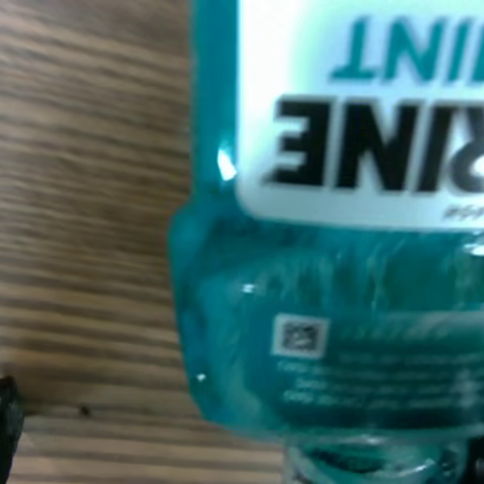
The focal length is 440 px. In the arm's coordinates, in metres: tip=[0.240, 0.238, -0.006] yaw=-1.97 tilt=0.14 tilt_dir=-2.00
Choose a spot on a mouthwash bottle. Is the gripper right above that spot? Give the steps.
Mouthwash bottle: pixel (416, 237)
Spot straight below the gripper: (223, 376)
Error right in the picture ≈ 0.022 m
Error up in the picture ≈ 0.047 m
Picture right, in the arm's axes = (cos(yaw), sin(yaw)) = (cos(-1.97), sin(-1.97)) = (-0.389, -0.921)
Picture up, in the arm's axes = (-sin(yaw), cos(yaw)) = (0.921, -0.389)
Move = error right × picture right + error up × picture up = 0.022 × (-0.389, -0.921) + 0.047 × (0.921, -0.389) = (0.035, -0.039) m
Target = tip + move = (0.240, 0.238) + (0.035, -0.039) = (0.275, 0.199) m
Length of the move = √(0.035² + (-0.039)²) = 0.052 m
Lined up (within 0.02 m)? 0.052 ≥ 0.02, so no
